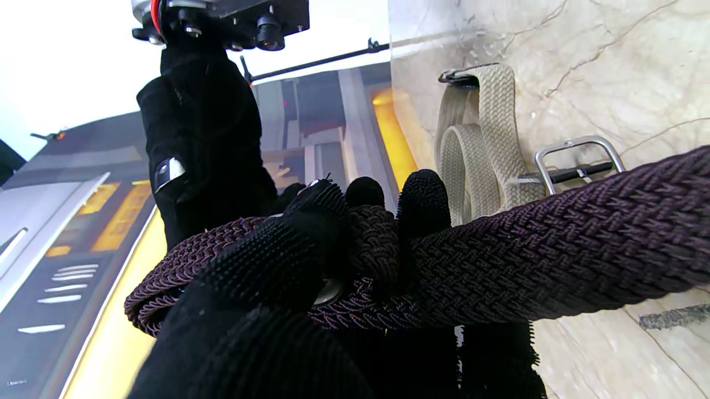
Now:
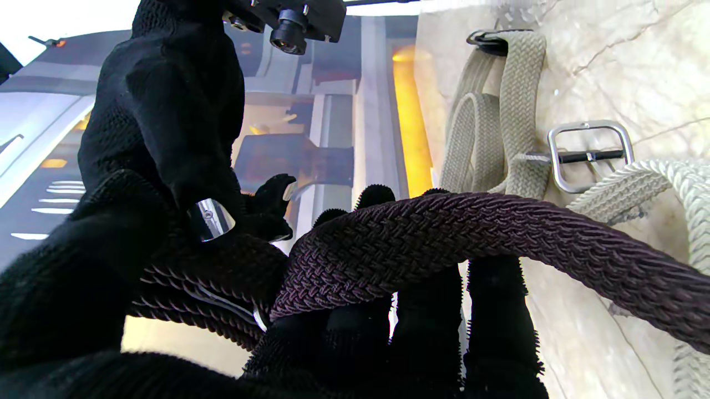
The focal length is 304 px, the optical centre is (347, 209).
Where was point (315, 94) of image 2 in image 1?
[305, 146]
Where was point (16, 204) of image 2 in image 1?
[21, 298]
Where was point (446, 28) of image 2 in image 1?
[417, 70]
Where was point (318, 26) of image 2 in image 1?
moved
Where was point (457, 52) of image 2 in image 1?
[432, 90]
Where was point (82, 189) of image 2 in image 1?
[91, 274]
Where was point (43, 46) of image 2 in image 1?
[44, 141]
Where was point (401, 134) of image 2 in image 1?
[393, 171]
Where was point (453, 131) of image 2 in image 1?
[443, 163]
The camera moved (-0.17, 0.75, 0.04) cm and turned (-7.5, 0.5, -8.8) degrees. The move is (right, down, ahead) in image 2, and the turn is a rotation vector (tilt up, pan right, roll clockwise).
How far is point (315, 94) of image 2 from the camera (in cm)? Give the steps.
Same point in image 1: (305, 146)
Lens distortion: small
Without the rotation = (305, 146) rotated by (7.5, -0.5, 8.8) degrees = (314, 97)
Shift in y = 97 - 94 = 3 px, too small to triangulate
Depth ≈ 79.4 cm
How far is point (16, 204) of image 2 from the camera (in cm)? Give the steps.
Same point in image 1: (21, 298)
Lens distortion: too large to triangulate
Depth ≈ 55.6 cm
